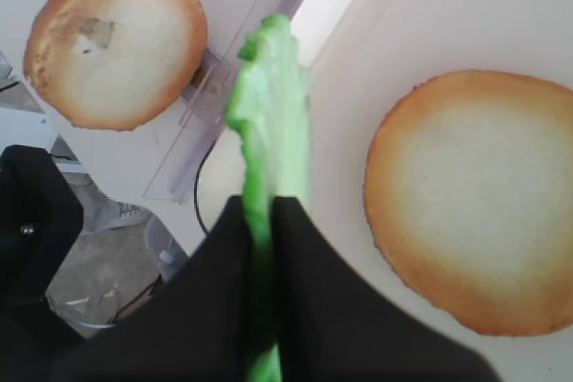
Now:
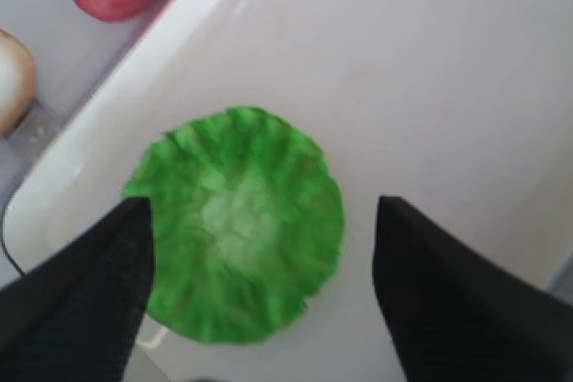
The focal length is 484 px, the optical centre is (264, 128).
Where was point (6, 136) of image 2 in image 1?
[185, 96]
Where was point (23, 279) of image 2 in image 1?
on the gripper
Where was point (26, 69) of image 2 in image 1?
[195, 15]
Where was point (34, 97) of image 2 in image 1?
[206, 49]
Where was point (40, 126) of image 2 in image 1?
[218, 82]
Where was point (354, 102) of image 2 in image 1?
out of view
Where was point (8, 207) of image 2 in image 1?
[197, 177]
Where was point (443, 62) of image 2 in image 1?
out of view
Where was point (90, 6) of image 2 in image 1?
out of view
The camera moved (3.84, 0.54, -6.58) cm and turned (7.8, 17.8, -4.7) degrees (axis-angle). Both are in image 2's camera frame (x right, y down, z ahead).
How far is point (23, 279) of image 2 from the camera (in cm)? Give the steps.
In image 1: it moves with the camera, so can't triangulate
Depth ≈ 8.1 cm
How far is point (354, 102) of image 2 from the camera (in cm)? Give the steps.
In image 1: out of view, so can't triangulate
Depth ≈ 26.5 cm
